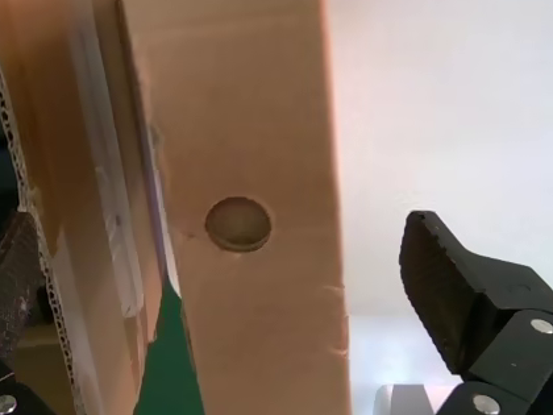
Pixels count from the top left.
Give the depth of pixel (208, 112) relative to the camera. 144 millimetres
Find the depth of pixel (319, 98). 145 millimetres
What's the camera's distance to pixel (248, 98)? 143 millimetres
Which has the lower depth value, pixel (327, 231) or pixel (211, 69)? Pixel (211, 69)
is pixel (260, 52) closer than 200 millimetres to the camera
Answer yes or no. Yes
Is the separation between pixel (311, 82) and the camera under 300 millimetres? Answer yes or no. Yes
